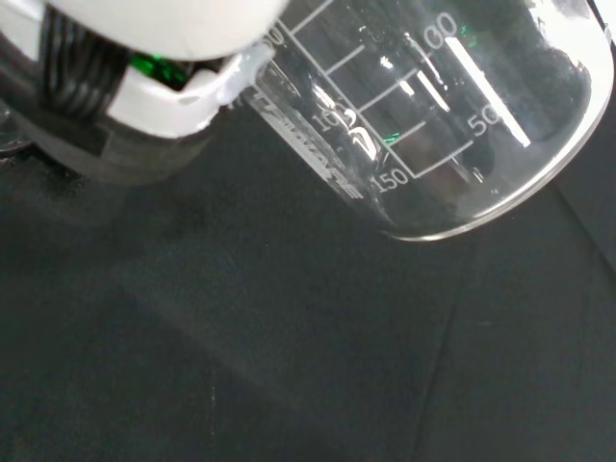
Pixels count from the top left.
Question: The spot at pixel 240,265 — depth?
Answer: Approx. 306 mm.

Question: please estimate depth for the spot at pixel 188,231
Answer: Approx. 287 mm.

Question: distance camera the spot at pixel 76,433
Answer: Approx. 235 mm.

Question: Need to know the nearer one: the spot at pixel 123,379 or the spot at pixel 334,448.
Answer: The spot at pixel 123,379.

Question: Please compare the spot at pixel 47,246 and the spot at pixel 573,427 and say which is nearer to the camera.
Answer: The spot at pixel 47,246.

